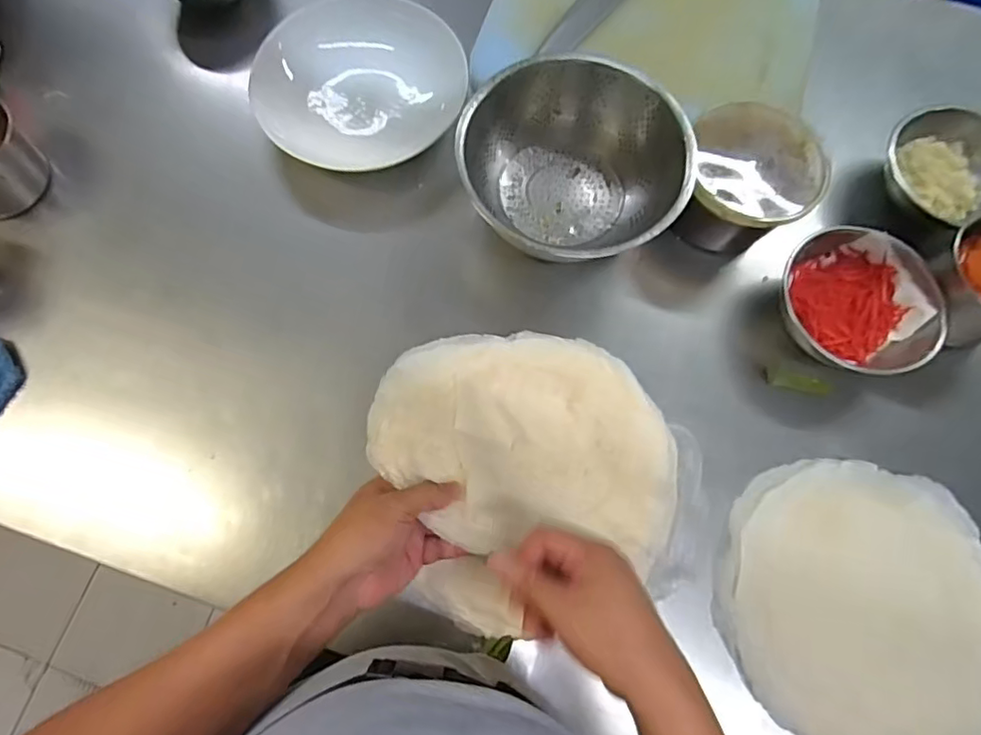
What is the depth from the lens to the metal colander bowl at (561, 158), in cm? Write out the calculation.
Opposite edges: (453, 150), (696, 150)
Real size across the view: about 25.2 cm
Size in the image = 696 - 453 = 243 px
Focal length: about 570 px
Distance from the camera = focal length * real size / size in the image = 570 * 25.2 / 243 = 59.1 cm
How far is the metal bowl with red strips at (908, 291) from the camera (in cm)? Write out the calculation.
Opposite edges: (781, 299), (944, 299)
Real size across the view: about 17.1 cm
Size in the image = 944 - 781 = 163 px
Distance from the camera = focal length * real size / size in the image = 570 * 17.1 / 163 = 59.8 cm
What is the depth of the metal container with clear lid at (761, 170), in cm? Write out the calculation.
Opposite edges: (695, 178), (831, 178)
Real size across the view: about 14.7 cm
Size in the image = 831 - 695 = 136 px
Distance from the camera = focal length * real size / size in the image = 570 * 14.7 / 136 = 61.6 cm
